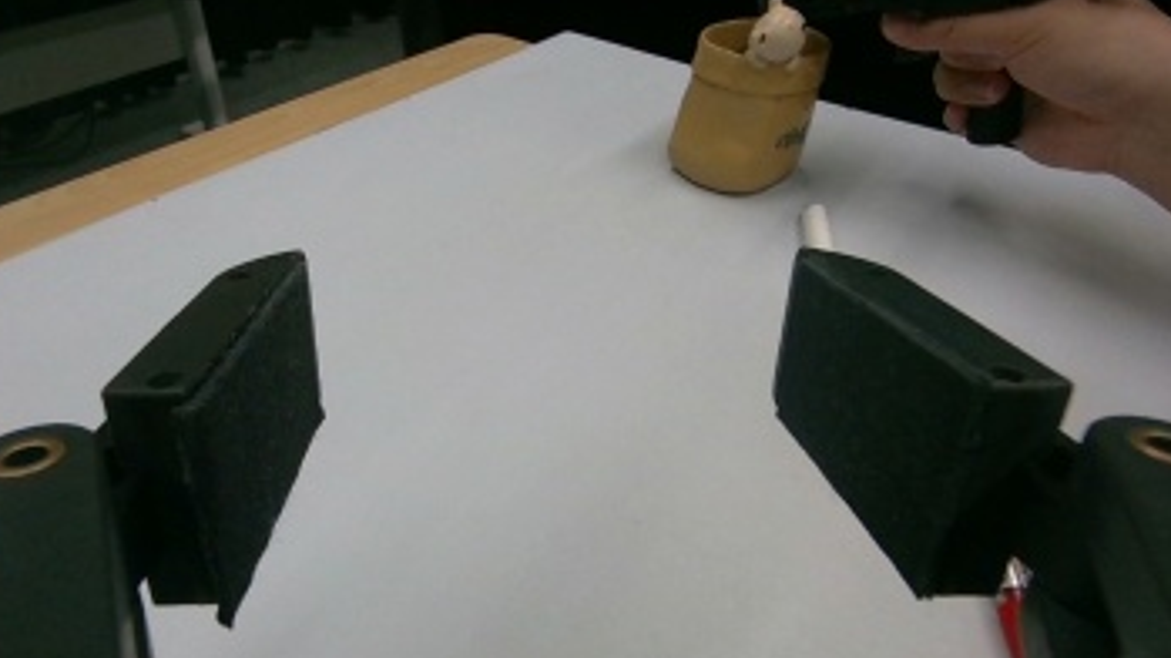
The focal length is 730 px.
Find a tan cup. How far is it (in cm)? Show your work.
Location: (749, 105)
Edges: (688, 88), (807, 122)
Size in the image = √((807 - 688)² + (122 - 88)²) = 124 px
True size ≈ 6.8 cm
Depth = focal length × true size / size in the image = 730 × 6.8 / 124 = 40.0 cm
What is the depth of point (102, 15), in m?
1.637
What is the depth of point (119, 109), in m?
2.146
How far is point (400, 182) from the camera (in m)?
0.435
